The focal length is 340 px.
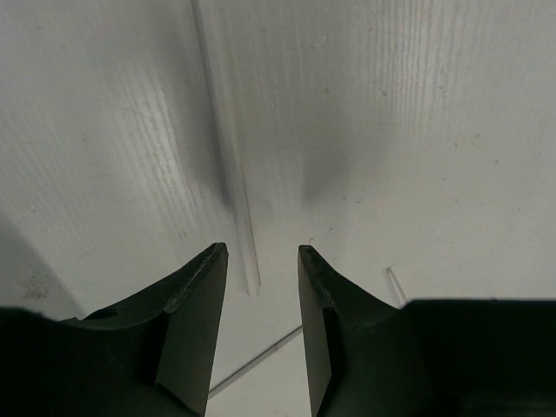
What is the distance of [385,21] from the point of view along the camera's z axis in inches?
4.88

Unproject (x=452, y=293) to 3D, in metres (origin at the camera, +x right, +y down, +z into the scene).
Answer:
(0.116, 0.057, 0.226)

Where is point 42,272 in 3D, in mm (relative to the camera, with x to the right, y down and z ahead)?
(-124, 34, 176)

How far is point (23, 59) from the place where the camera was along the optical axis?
0.12m

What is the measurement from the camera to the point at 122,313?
73 mm

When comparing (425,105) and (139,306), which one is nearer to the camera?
(139,306)

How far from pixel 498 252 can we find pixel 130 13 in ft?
0.74

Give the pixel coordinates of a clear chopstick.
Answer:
[230, 164]

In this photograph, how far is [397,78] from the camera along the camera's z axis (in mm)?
137

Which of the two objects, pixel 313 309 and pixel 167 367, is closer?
pixel 167 367

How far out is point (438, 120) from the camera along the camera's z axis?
0.15 m

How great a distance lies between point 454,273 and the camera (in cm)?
21.4

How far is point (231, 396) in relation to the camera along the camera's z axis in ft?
0.91

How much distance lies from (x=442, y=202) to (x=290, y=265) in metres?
0.09

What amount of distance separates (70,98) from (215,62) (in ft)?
0.19

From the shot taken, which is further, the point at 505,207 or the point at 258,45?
the point at 505,207

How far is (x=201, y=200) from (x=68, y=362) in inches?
4.76

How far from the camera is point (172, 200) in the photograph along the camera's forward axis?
0.521ft
